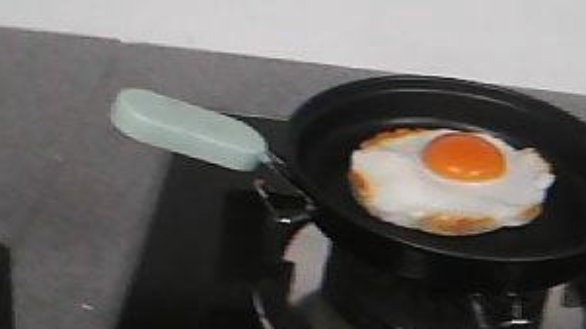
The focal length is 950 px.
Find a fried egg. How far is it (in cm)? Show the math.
Pixel: (440, 182)
Edge pixels: (351, 182), (551, 182)
Apparent span = 551 − 351 = 200 px
Real span ≈ 9.9 cm
Depth = focal length × real span ÷ apparent span = 950 × 9.9 ÷ 200 = 47.0 cm
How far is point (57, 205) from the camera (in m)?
0.517
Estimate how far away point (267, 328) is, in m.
0.436
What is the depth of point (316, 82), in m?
0.695
